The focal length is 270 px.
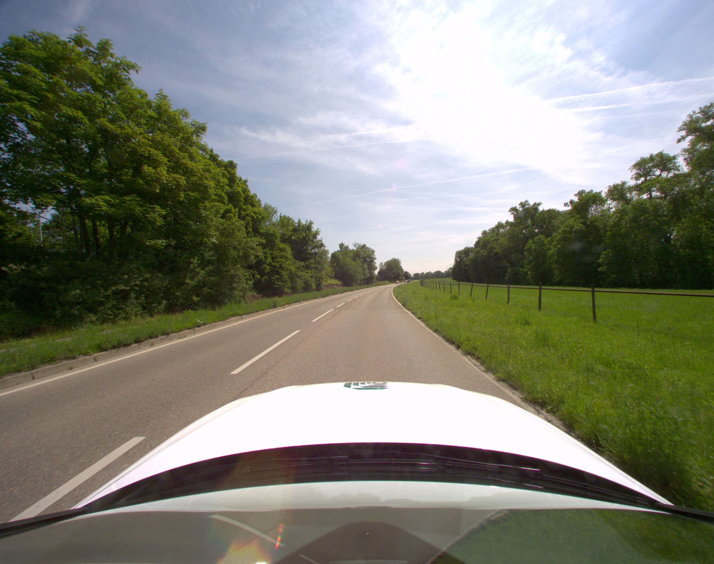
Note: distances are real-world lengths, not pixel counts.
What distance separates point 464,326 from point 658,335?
14.2 ft

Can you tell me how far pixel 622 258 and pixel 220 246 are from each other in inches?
3239

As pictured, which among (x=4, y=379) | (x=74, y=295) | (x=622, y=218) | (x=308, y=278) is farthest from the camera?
(x=622, y=218)

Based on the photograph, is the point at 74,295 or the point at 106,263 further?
the point at 106,263

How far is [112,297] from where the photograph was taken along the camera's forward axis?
33.6ft

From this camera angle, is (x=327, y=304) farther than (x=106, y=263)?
Yes

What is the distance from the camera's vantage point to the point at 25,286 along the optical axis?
30.6ft

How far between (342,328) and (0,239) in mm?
11604

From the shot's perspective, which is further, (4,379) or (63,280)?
(63,280)

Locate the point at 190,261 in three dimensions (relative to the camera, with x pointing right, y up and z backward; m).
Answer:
(-9.53, 1.02, -14.84)

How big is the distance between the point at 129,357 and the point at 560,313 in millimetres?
13965

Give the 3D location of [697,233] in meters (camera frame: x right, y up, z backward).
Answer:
(58.85, 8.05, -46.84)

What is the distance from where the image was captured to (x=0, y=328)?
7.47 metres

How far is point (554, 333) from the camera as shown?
6.39 metres

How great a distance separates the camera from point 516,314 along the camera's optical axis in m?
10.2

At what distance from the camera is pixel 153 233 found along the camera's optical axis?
12.0 meters

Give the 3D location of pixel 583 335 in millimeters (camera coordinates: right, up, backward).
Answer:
(5646, -1391, -6804)

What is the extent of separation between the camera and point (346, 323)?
9685 mm

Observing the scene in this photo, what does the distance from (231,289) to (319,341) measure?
13.9 m

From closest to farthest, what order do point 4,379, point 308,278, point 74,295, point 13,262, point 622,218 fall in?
point 4,379
point 74,295
point 13,262
point 308,278
point 622,218

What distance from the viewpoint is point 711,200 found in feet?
191

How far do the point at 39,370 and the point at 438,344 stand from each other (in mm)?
7648

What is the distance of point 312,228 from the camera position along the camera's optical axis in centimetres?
4371
